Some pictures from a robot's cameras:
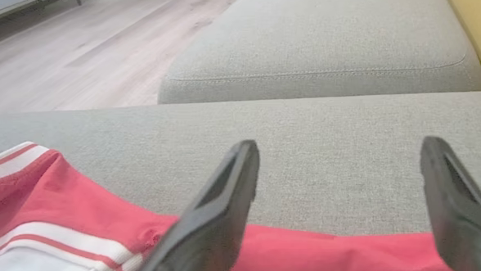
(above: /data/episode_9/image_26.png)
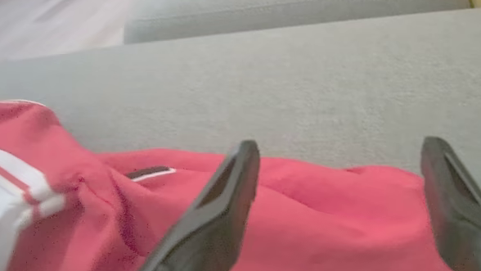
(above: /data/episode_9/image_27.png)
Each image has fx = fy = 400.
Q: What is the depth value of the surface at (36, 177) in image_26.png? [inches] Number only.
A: 12.9
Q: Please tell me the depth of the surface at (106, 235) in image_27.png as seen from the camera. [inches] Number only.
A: 8.0
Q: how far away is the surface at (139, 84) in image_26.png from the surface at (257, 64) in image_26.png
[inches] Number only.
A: 41.7
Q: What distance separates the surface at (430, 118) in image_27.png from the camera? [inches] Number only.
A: 9.8
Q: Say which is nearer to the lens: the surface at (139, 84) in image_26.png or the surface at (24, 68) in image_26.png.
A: surface at (139, 84) in image_26.png
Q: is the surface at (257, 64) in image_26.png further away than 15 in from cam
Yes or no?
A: yes
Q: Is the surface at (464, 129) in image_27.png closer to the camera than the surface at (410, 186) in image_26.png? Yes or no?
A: yes
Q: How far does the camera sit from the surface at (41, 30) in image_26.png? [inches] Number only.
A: 106.7
